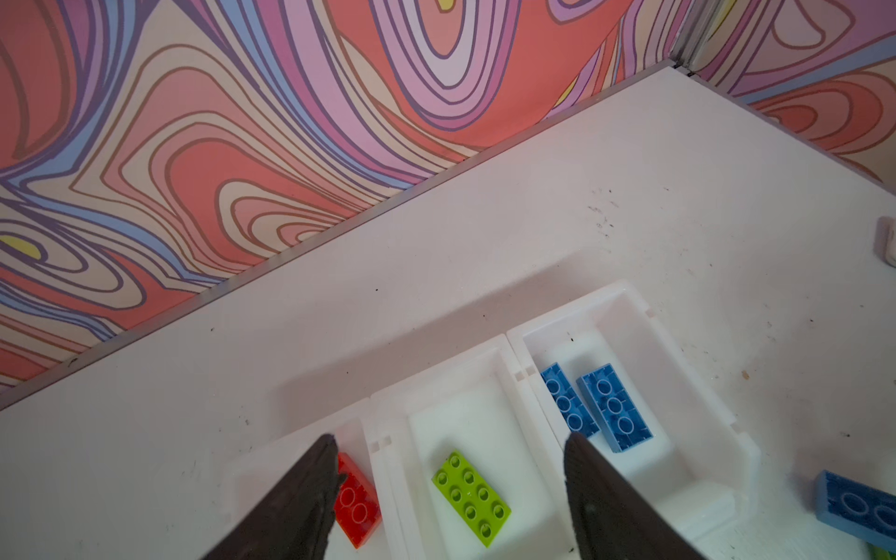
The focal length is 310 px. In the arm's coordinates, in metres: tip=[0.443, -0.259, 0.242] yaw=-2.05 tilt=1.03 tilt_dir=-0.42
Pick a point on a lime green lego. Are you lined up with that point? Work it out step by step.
Lime green lego: pixel (465, 488)
Spot straight below the gripper: (468, 476)
Offset right in the image: about -0.003 m
Offset up in the image: about -0.008 m
Image right, in the arm's axes = (cos(yaw), sin(yaw)) = (cos(-2.05), sin(-2.05)) = (-0.461, -0.887)
Image up, in the arm's axes = (-sin(yaw), cos(yaw)) = (0.887, -0.461)
Move = offset right * image right + offset up * image up = -0.003 * (-0.461, -0.887) + (-0.008) * (0.887, -0.461) = (-0.006, 0.006) m
Goal = tip + move = (0.443, -0.259) + (-0.006, 0.006) = (0.437, -0.253) m
Distance to move = sqrt((-0.006)^2 + 0.006^2) = 0.008 m
Lined up (within 0.02 m)? 0.008 < 0.02, so yes
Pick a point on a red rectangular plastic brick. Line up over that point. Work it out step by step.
Red rectangular plastic brick: pixel (359, 516)
Spot straight below the gripper: (468, 476)
Offset right in the image: about -0.091 m
Offset up in the image: about -0.026 m
Image right, in the arm's axes = (cos(yaw), sin(yaw)) = (cos(-2.05), sin(-2.05)) = (-0.461, -0.887)
Image up, in the arm's axes = (-sin(yaw), cos(yaw)) = (0.887, -0.461)
Move = offset right * image right + offset up * image up = -0.091 * (-0.461, -0.887) + (-0.026) * (0.887, -0.461) = (0.019, 0.093) m
Goal = tip + move = (0.443, -0.259) + (0.019, 0.093) = (0.462, -0.166) m
Distance to move = sqrt(0.019^2 + 0.093^2) = 0.095 m
Lined up to begin with (within 0.02 m)? 0.095 >= 0.02, so no
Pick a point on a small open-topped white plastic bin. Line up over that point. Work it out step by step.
Small open-topped white plastic bin: pixel (692, 469)
Spot straight below the gripper: (468, 476)
Offset right in the image: about 0.194 m
Offset up in the image: about 0.004 m
Image right, in the arm's axes = (cos(yaw), sin(yaw)) = (cos(-2.05), sin(-2.05)) = (-0.461, -0.887)
Image up, in the arm's axes = (-sin(yaw), cos(yaw)) = (0.887, -0.461)
Move = offset right * image right + offset up * image up = 0.194 * (-0.461, -0.887) + 0.004 * (0.887, -0.461) = (-0.086, -0.174) m
Goal = tip + move = (0.443, -0.259) + (-0.086, -0.174) = (0.357, -0.433) m
Distance to move = sqrt((-0.086)^2 + (-0.174)^2) = 0.194 m
Lined up to begin with (within 0.02 m)? 0.194 >= 0.02, so no
